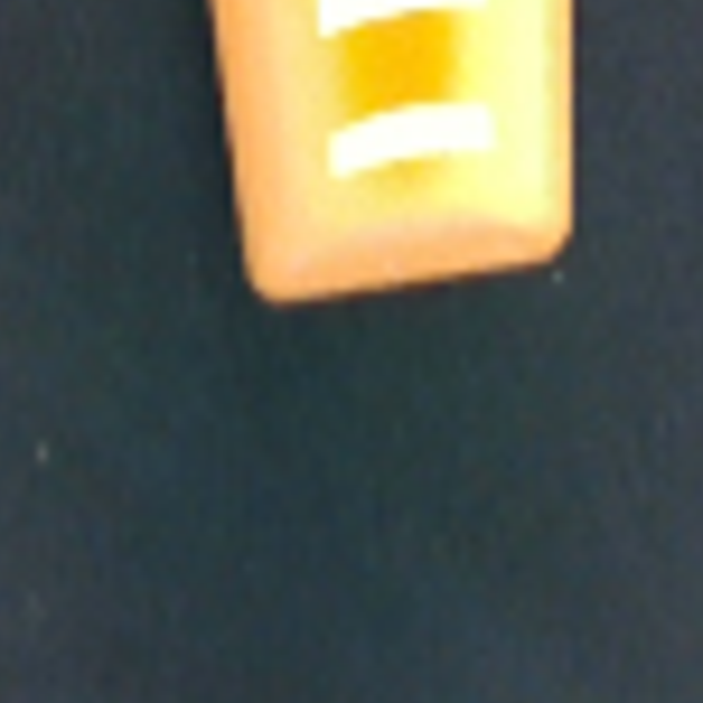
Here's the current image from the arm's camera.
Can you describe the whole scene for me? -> The end of a shiny yellow and orange object with rounded corners comes in from the top of the picture, with bright white reflections across it. The rest of the view is a plain, dark blue-grey surface with a few tiny pale specks. The image is quite blurry, so it's hard to say exactly what the object is.
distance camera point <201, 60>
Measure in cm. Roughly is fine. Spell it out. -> Eighteen centimetres
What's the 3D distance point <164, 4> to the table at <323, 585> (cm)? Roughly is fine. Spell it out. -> Nine centimetres
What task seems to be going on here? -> No clear task can be made out from this single view.
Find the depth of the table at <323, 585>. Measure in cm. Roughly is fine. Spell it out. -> Twenty-three centimetres
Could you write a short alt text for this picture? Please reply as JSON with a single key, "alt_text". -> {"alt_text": "A blurry close-up of a glossy yellow-orange object with rounded corners, partly out of frame, against a dark surface."}
